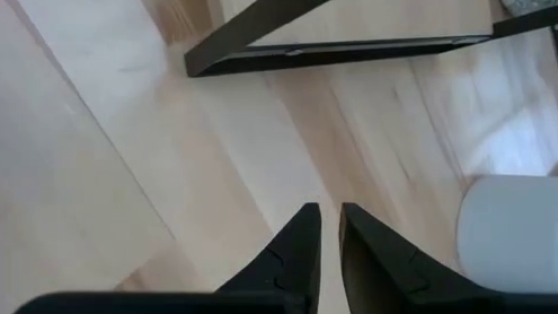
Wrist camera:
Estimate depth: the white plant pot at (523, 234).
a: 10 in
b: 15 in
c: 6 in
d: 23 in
a
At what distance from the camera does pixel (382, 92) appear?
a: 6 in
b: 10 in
b
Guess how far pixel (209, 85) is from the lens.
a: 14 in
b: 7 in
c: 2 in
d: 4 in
b
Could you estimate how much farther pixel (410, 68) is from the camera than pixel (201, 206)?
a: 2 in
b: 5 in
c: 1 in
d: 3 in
d
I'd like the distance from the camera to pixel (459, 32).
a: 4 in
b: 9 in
b
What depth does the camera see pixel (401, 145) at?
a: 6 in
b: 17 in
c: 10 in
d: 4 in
c
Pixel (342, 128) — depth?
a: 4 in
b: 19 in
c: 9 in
c
